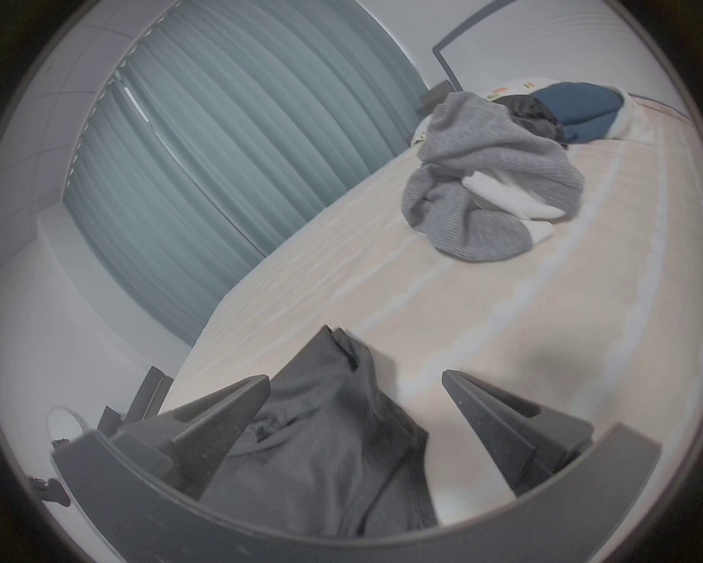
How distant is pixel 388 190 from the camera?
0.47 m

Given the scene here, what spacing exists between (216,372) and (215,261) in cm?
134.8

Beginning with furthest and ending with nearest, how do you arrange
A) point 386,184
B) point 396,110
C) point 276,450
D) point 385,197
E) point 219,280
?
point 219,280, point 396,110, point 386,184, point 385,197, point 276,450

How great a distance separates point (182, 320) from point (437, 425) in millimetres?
2408

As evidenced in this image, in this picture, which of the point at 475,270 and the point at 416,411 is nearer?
the point at 416,411

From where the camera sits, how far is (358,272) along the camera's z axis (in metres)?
0.25

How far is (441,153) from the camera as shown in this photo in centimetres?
17.7

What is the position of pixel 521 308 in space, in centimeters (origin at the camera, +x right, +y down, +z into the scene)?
(11.0, 1.7, 9.6)

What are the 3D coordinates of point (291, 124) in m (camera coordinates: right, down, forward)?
(-0.376, -0.990, 0.953)

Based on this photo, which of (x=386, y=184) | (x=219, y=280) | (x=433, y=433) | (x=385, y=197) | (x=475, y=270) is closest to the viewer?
(x=433, y=433)

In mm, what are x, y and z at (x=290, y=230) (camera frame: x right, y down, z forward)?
(-438, -374, 1307)

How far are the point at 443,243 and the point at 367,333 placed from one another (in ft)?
0.35

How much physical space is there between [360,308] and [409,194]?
16.1cm

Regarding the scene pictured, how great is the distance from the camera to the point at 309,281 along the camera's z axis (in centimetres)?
34.2

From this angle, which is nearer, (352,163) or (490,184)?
(490,184)

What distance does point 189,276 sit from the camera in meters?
1.36

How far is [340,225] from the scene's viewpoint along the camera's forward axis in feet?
1.61

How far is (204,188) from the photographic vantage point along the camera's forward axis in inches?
41.44

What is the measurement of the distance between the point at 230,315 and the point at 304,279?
0.42m

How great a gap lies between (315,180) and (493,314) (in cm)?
130.4

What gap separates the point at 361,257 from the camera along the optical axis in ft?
0.92

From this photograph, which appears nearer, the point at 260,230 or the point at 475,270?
the point at 475,270

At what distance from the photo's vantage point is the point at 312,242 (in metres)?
0.55
